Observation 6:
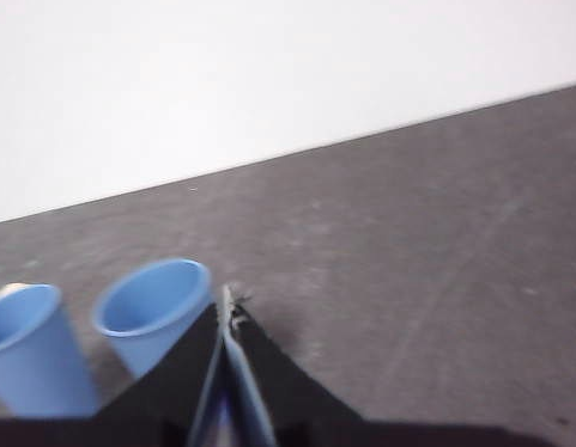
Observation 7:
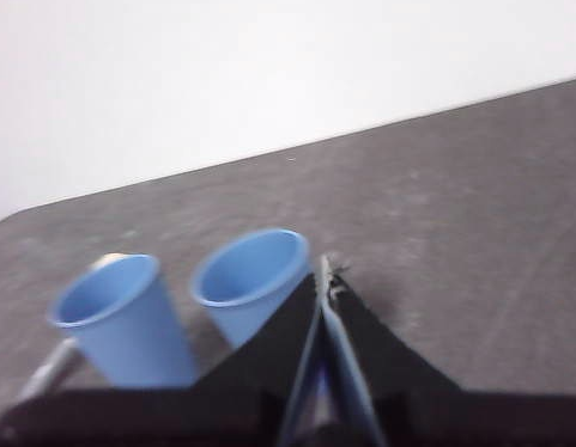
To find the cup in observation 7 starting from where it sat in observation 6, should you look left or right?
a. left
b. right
b
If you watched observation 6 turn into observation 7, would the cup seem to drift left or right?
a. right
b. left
a
